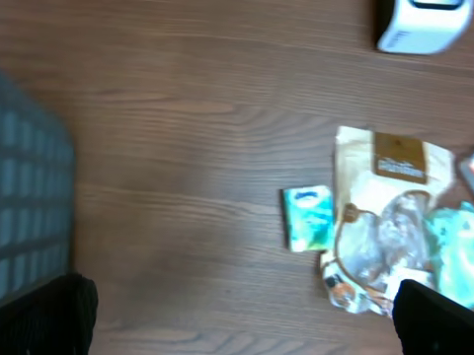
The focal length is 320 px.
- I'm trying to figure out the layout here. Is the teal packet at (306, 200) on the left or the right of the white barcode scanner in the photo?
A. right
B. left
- B
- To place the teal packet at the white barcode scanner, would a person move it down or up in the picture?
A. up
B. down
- A
